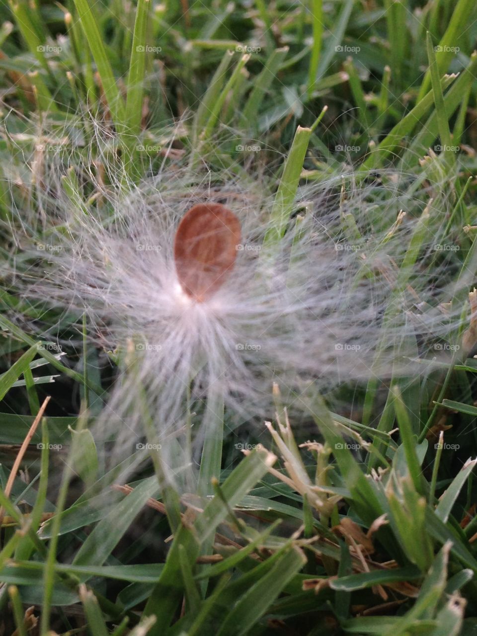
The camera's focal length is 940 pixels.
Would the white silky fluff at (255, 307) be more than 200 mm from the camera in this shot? no
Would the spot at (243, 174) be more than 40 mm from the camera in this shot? yes
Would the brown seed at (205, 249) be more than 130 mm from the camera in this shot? no
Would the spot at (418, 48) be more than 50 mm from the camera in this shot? yes
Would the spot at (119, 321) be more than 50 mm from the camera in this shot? yes
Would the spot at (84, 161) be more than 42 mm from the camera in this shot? yes
